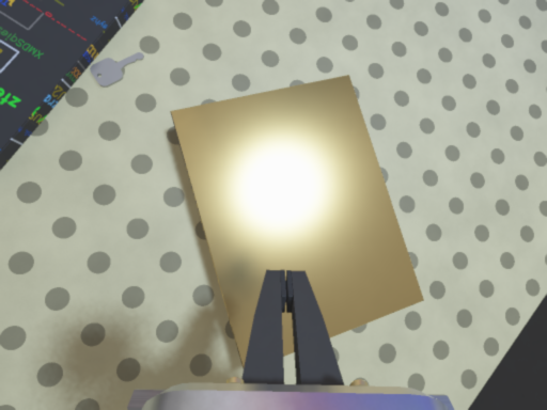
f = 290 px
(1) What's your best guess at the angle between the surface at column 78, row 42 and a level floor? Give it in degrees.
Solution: 0
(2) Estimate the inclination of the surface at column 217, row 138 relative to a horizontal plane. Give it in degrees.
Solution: 0
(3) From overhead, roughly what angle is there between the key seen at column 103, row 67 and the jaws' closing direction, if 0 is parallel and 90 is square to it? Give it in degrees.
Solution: 37
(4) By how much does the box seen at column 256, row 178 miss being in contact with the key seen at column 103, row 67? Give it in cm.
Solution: 7.0
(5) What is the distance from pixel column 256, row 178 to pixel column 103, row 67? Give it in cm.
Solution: 18.9
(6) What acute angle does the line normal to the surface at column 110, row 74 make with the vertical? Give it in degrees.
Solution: 0
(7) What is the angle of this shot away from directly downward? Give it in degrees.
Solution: 12
